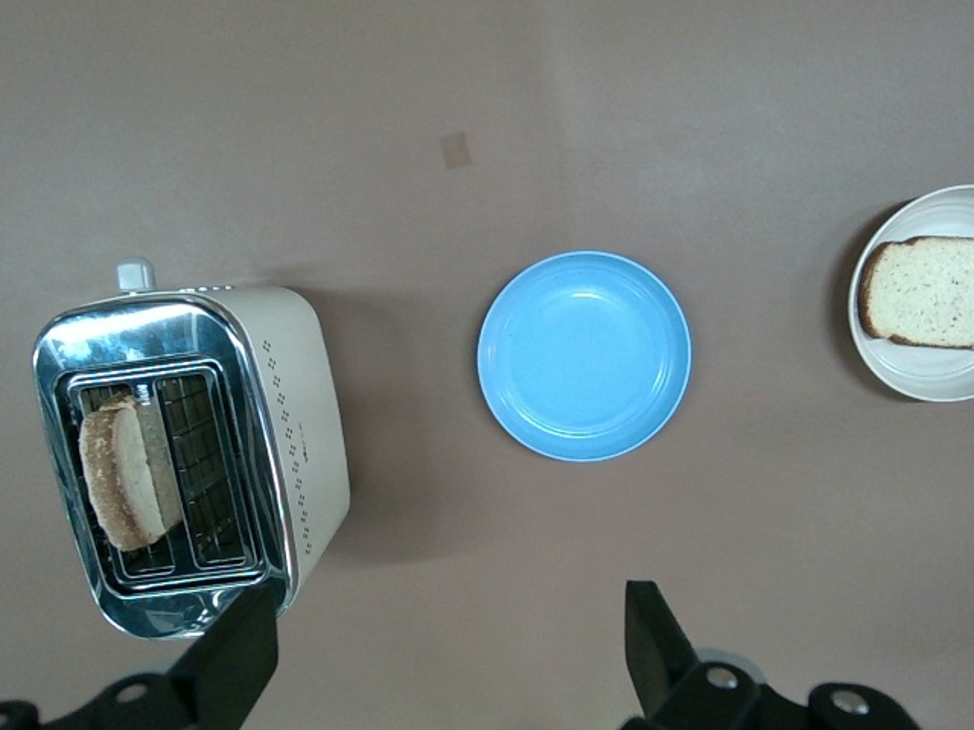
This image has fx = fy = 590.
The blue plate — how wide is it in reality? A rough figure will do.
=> Around 199 mm.
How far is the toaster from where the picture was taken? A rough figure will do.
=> Around 391 mm.
